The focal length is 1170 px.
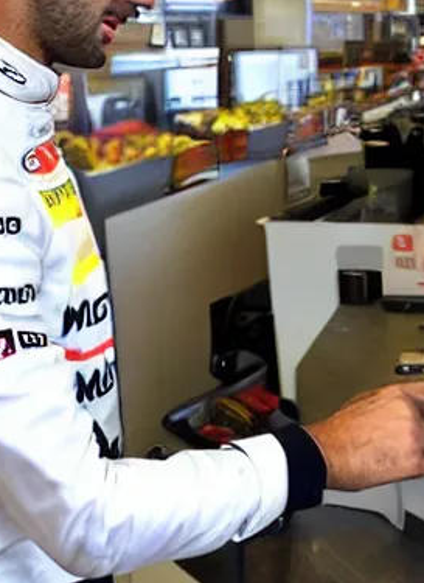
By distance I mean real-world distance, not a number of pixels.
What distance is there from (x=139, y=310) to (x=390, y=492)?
3.15 feet

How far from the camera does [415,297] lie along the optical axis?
1956 mm

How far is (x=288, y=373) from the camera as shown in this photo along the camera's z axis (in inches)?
76.3

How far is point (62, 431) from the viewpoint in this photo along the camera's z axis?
956mm

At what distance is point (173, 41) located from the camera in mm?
3518

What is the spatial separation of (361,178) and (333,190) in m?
0.12

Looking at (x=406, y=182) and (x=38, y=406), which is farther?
(x=406, y=182)

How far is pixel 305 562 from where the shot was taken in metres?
1.44

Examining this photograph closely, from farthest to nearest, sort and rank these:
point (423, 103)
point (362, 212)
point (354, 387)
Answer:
point (423, 103) → point (362, 212) → point (354, 387)

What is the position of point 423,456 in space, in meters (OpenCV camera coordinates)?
(0.20, 0.16, 1.11)

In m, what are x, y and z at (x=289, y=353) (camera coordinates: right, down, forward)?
(0.13, 0.10, 1.96)

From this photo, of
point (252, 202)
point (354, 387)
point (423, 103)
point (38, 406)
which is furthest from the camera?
point (423, 103)

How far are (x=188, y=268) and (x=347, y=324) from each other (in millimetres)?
622

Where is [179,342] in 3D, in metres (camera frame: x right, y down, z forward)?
(-0.07, 0.11, 2.45)

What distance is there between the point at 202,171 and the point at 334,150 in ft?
1.32

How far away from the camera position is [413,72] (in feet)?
14.7

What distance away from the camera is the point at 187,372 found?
2472 mm

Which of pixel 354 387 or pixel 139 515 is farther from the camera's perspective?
pixel 354 387

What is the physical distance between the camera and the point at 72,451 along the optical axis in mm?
959

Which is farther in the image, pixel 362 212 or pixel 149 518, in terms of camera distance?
pixel 362 212

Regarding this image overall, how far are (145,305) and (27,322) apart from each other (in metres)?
1.34

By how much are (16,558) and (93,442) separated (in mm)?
223

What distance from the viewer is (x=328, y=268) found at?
1961 mm
